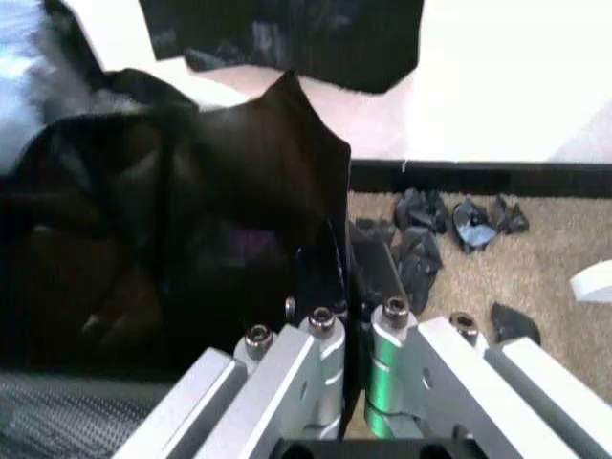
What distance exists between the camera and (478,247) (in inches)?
18.32

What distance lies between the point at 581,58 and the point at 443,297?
266 mm

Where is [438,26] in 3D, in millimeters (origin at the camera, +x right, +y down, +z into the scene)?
(156, -177, 355)

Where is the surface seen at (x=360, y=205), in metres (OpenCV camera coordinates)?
(0.096, -0.033, 0.520)

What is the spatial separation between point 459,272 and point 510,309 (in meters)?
0.072

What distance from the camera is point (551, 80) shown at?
0.376m

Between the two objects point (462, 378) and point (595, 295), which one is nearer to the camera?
point (462, 378)

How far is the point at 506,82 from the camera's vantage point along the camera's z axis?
1.265 ft

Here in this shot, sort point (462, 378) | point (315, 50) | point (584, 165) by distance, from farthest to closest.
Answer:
point (584, 165), point (315, 50), point (462, 378)

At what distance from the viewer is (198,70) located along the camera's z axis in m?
0.374

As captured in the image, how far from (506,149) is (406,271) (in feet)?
0.652

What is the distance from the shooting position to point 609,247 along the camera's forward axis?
17.76 inches

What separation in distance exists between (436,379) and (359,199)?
0.464 metres

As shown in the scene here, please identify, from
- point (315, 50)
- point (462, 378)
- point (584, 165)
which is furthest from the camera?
point (584, 165)

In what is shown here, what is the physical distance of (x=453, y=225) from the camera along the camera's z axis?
0.482 metres

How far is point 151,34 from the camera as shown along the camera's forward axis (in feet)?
1.176

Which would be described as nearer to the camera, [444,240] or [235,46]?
[235,46]

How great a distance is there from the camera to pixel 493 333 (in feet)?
1.335

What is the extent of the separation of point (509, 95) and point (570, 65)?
0.062 meters

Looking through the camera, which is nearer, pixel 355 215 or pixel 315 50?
pixel 315 50

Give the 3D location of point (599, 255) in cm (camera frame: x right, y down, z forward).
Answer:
(43.1, 2.7, 44.6)

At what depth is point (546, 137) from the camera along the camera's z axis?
43.0 centimetres

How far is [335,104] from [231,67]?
0.147 metres
